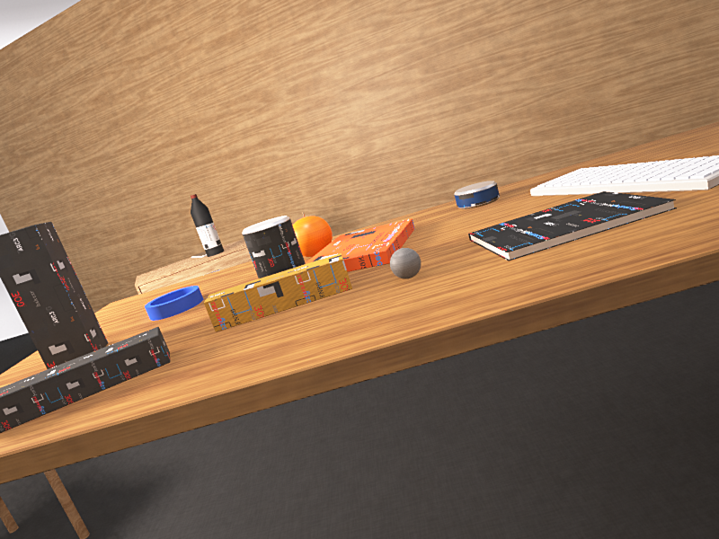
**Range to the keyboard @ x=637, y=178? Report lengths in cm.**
68.3 centimeters

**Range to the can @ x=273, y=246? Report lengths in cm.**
66.6 centimeters

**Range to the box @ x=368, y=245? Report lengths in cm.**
76.1 centimeters

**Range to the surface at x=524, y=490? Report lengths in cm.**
117.0 centimeters

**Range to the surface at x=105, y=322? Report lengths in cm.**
90.3 centimeters

